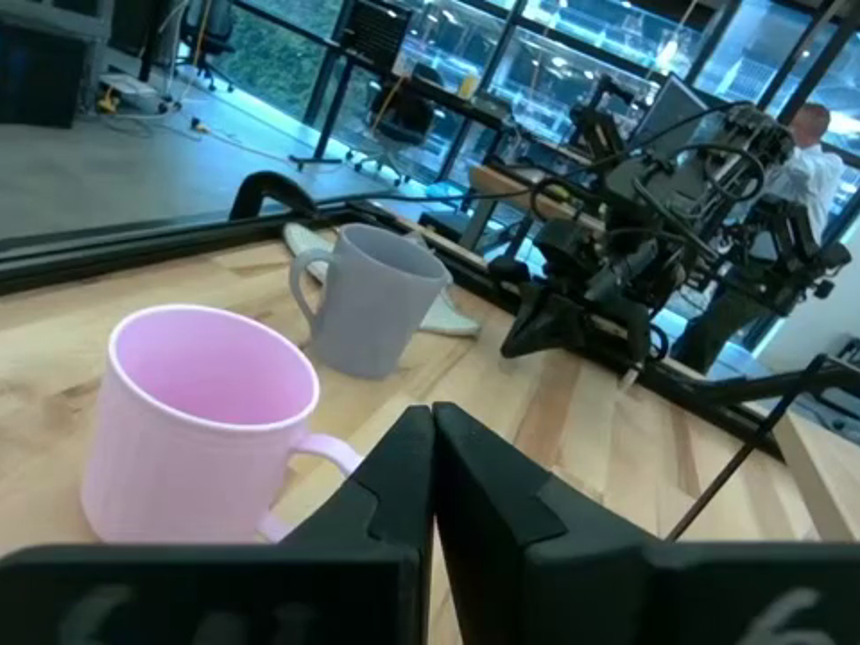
Pulling the pink mug at (208, 395) to centre it in the picture: is the leading edge its right or left side?
Answer:
right
If an object sitting exactly at the photo's centre swapped places with the pink mug at (208, 395), which way would that object move, left or right?
Answer:
left
Considering only the handle at (310, 257) and the pink mug at (208, 395), is the pink mug at (208, 395) in the foreground or the background?
Answer:
the foreground
In a depth image where larger numbers mean farther from the camera, which would have the larger value, the pink mug at (208, 395) or the handle at (310, 257)?
Answer:
the handle
